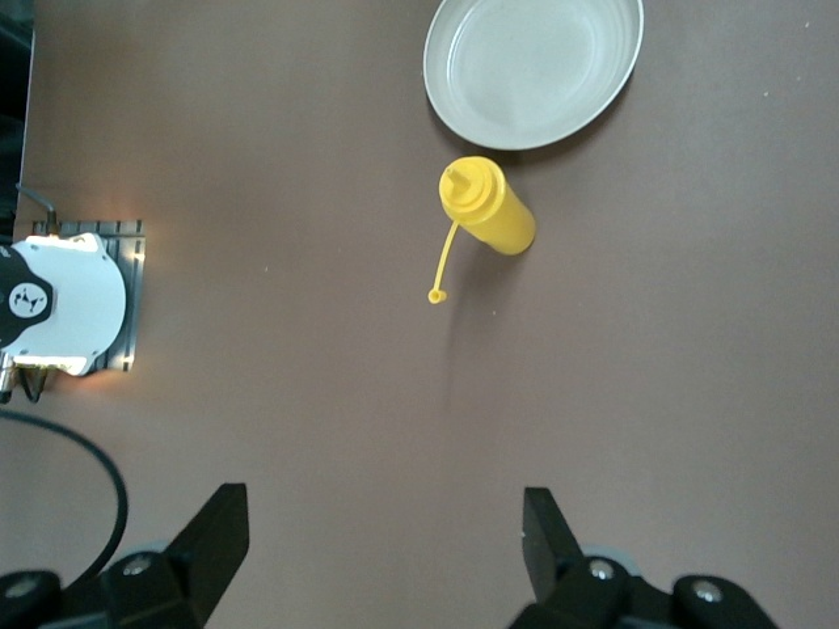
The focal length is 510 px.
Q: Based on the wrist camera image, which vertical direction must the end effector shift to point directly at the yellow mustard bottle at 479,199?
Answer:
up
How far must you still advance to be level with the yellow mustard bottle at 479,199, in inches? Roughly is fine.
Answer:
8
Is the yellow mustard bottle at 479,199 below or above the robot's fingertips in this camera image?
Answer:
above
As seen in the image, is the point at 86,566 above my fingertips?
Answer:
no
